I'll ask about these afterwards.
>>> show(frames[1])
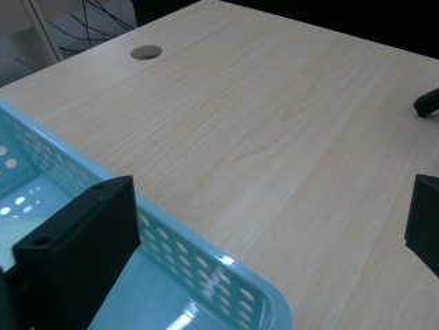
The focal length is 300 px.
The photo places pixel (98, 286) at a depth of 8 cm.
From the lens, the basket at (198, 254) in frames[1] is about 16 cm away.
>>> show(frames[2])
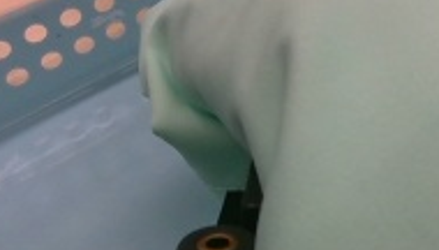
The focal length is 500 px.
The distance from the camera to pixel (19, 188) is 22 cm.
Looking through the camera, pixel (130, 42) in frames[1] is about 51 cm away.
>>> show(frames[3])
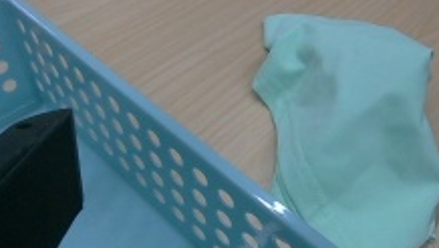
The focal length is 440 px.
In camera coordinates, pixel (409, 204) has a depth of 24 cm.
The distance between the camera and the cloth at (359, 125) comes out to 24 cm.
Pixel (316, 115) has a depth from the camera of 26 cm.
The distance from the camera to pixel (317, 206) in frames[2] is 7 cm.
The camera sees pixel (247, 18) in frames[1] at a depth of 56 cm.
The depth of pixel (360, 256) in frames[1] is 23 cm.
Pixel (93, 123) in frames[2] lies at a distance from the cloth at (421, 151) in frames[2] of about 19 cm.
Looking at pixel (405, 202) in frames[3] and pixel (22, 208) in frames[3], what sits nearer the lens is pixel (22, 208) in frames[3].
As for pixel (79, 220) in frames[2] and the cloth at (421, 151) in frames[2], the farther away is pixel (79, 220) in frames[2].
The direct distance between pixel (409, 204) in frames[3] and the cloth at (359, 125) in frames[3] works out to 5 cm.
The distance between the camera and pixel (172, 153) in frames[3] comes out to 20 cm.
